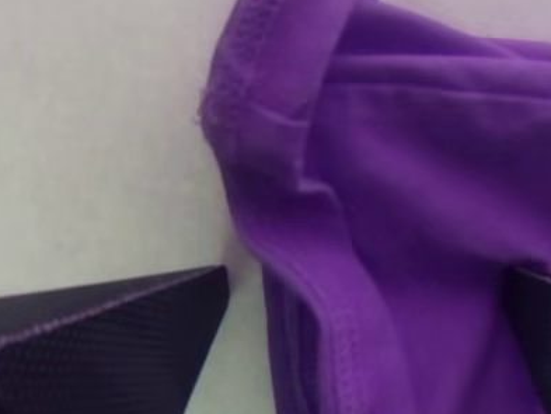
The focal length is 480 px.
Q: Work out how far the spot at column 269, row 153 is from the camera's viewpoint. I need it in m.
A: 0.094 meters
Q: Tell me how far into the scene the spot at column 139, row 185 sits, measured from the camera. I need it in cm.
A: 11.5 centimeters
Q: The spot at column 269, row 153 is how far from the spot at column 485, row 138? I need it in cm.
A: 4.6 centimeters
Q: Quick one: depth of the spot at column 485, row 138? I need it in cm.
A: 9.5 centimeters
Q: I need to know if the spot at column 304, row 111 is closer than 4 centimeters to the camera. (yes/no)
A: no
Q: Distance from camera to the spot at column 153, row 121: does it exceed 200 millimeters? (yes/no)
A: no
